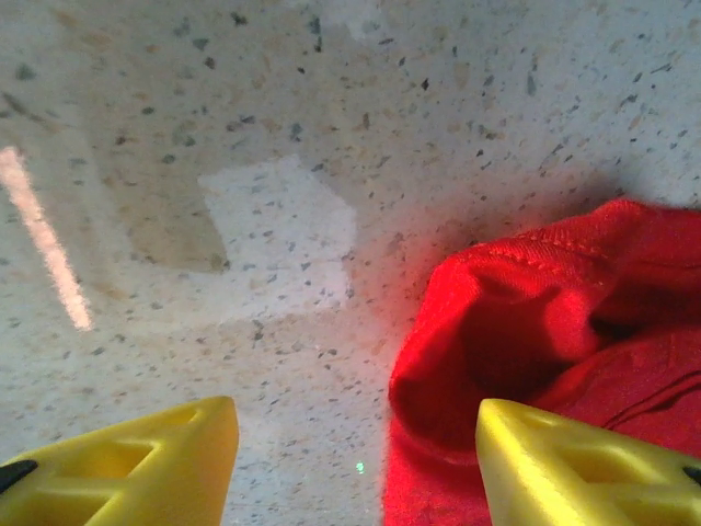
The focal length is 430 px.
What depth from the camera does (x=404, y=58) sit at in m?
0.08

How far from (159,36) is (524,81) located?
0.230 feet

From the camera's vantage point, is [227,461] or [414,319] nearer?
[227,461]

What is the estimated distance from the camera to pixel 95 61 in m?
0.07

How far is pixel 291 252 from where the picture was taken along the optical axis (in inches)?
4.04

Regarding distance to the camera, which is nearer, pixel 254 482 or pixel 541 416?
pixel 541 416

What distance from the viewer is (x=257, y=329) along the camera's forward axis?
0.12 meters

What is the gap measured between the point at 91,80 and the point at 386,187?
0.06m

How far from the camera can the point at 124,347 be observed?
0.360 ft

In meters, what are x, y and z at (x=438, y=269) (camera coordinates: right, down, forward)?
(0.023, 0.002, 0.113)

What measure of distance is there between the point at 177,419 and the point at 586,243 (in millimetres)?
96

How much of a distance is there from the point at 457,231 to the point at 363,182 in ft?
0.10

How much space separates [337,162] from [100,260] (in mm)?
56

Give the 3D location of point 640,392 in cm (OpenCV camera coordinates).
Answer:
(9.5, 4.3, 13.8)

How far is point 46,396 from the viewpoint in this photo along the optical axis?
0.374 ft

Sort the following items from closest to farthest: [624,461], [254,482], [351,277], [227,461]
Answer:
[624,461] < [227,461] < [351,277] < [254,482]

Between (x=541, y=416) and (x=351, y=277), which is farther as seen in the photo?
(x=351, y=277)

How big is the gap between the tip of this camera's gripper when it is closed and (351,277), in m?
0.04

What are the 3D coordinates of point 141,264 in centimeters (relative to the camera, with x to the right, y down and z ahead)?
(-4.7, 0.0, 9.5)

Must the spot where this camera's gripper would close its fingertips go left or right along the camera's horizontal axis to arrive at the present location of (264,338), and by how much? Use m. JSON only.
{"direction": "left", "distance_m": 0.025}

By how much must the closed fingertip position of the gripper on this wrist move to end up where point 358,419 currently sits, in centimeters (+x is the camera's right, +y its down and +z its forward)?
(0.2, 2.5, 6.8)

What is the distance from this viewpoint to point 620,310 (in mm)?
129

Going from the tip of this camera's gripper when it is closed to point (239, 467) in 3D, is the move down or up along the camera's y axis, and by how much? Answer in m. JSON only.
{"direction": "down", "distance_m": 0.045}

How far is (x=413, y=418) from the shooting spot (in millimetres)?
109

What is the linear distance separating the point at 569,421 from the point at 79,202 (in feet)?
0.33

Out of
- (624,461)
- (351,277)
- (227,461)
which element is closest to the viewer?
(624,461)

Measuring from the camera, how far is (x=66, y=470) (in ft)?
0.20
